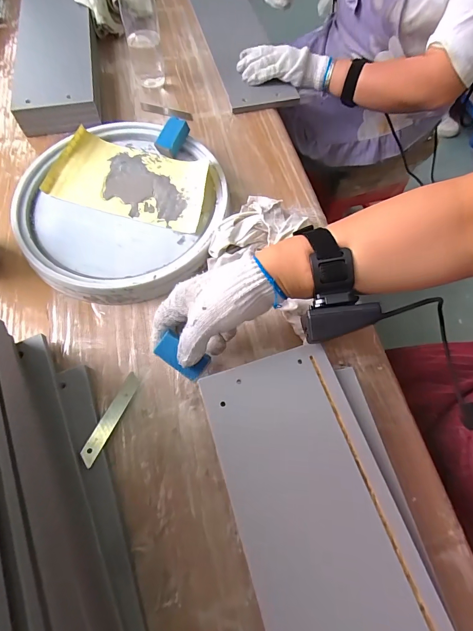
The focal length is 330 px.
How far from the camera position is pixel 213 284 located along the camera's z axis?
11.99 inches

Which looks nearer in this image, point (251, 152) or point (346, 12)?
point (251, 152)

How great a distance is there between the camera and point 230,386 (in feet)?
1.068

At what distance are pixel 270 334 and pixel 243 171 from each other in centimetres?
28.9

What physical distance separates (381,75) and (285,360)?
543 mm

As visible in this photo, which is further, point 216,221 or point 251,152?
point 251,152

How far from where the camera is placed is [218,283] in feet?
0.991

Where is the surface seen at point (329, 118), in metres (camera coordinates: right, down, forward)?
(0.201, -0.426, 0.692)

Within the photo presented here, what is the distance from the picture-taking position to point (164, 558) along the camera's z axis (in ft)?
1.120

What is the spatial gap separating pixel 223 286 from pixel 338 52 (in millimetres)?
805

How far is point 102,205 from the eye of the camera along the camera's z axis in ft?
1.527

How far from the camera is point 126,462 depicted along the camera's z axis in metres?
0.363

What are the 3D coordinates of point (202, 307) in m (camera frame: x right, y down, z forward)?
(-0.031, -0.009, 0.301)

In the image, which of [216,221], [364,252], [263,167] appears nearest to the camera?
[364,252]

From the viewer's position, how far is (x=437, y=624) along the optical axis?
0.262m

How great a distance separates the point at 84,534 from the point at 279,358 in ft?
0.781

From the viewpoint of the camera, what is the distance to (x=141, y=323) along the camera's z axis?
421 mm

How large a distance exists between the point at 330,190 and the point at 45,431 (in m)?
0.898

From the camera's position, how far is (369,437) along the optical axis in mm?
317

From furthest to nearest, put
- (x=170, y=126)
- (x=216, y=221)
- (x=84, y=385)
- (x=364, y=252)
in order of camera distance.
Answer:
(x=170, y=126) > (x=216, y=221) > (x=84, y=385) > (x=364, y=252)

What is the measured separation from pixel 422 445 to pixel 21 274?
544mm

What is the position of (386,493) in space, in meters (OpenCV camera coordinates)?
(0.126, 0.148, 0.294)

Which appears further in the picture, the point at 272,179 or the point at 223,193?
the point at 272,179
